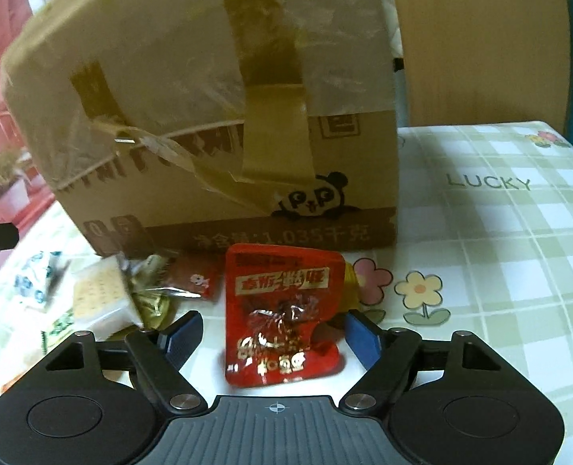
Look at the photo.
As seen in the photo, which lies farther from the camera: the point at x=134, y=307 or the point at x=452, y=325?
The point at x=134, y=307
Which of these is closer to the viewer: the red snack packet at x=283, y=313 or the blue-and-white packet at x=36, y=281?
The red snack packet
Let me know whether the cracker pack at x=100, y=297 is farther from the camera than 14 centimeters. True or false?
True
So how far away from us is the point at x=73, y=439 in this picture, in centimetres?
3.4 centimeters
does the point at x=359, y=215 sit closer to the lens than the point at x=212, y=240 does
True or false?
True
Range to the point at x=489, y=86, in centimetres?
37.1 centimeters
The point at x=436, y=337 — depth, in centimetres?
14.4 centimeters
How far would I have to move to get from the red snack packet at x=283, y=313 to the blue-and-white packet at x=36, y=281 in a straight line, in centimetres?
27.4 centimeters
